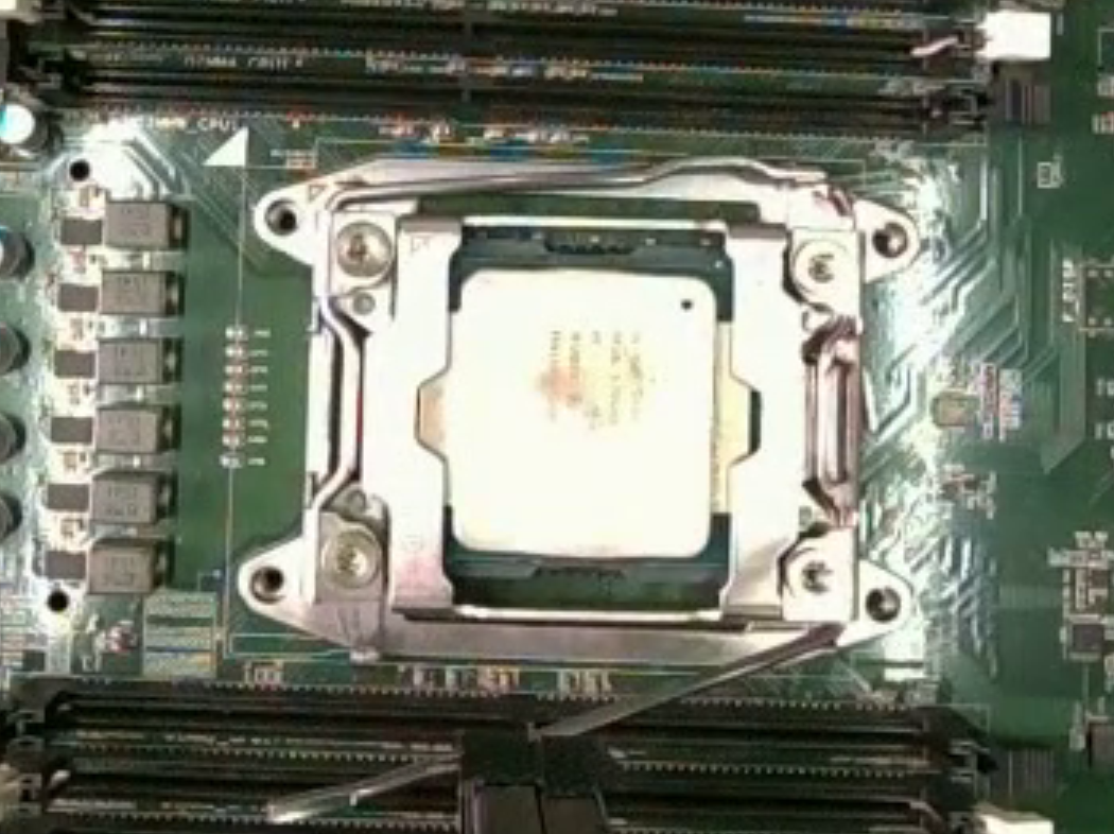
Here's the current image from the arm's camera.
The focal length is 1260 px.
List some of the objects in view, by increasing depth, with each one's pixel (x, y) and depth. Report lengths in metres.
- black RAM slot: [125, 90]; 0.194 m
- black RAM slot: [141, 27]; 0.194 m

